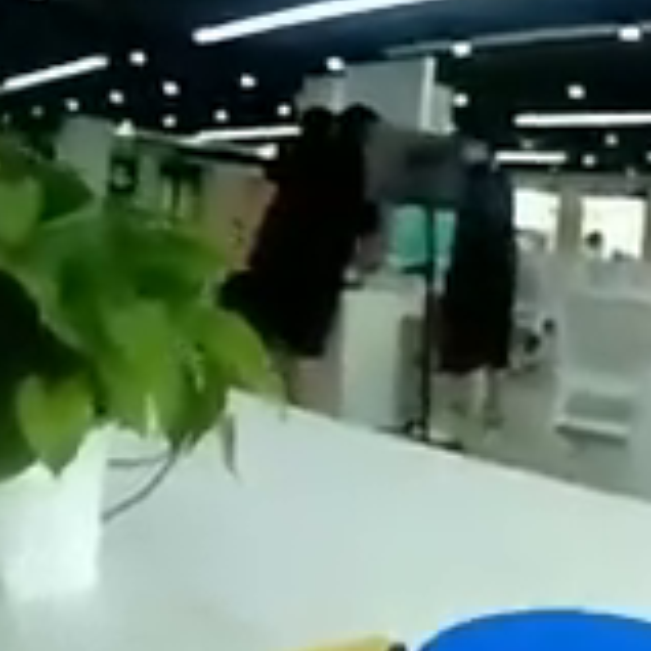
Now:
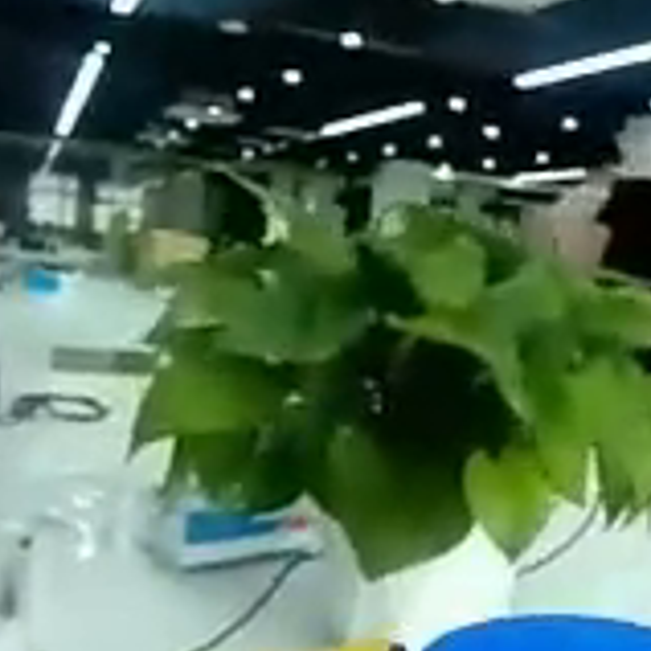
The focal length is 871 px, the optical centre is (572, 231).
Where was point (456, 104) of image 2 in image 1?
[137, 59]
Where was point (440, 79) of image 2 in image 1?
[122, 33]
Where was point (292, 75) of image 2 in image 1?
out of view
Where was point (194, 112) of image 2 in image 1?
out of view
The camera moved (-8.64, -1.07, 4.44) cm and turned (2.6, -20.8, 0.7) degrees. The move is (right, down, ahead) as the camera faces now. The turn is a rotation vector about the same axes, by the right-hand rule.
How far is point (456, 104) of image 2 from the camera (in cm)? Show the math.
In image 1: (137, 59)
Lens distortion: too large to triangulate
Depth by eye: about 515.4 cm
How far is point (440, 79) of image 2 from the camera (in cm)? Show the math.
In image 1: (122, 33)
Lens distortion: too large to triangulate
Depth by eye: about 516.8 cm
